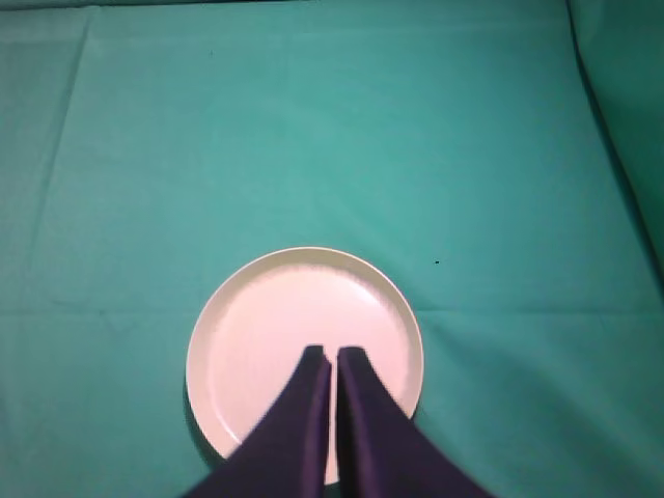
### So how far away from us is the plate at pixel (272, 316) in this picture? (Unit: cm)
43.8cm

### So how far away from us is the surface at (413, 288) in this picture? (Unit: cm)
44.0cm

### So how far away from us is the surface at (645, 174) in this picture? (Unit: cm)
41.8cm

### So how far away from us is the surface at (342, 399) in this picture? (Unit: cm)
9.1cm

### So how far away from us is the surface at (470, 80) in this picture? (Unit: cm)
51.8cm

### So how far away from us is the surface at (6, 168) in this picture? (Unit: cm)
52.6cm

